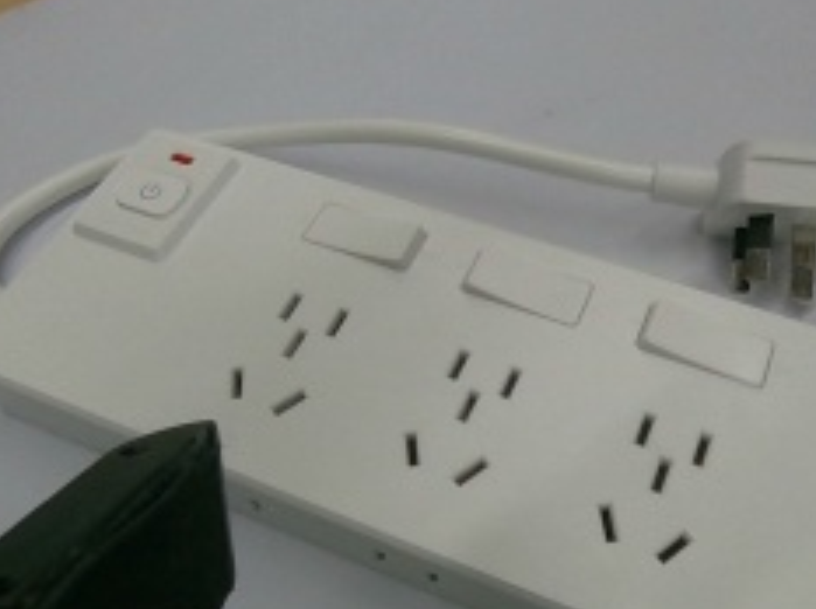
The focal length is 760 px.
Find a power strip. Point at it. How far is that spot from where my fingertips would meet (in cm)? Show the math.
Where the fingertips would meet: pixel (552, 456), depth ≈ 11.4 cm
Power strip: pixel (586, 446), depth ≈ 16.3 cm
Ahead = object depth - fingertip depth = 16.3 - 11.4 = 4.9 cm
Right of the fingertips ≈ 1.2 cm
Down from the fingertips ≈ 0.1 cm
Distance = √(ahead² + right² + down²) = √(4.9² + 1.2² + 0.1²) = 5.0 cm
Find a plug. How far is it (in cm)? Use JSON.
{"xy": [789, 197], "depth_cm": 19.0}
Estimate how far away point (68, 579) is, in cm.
6.3
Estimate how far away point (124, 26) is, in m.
0.28
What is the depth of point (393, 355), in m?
0.17
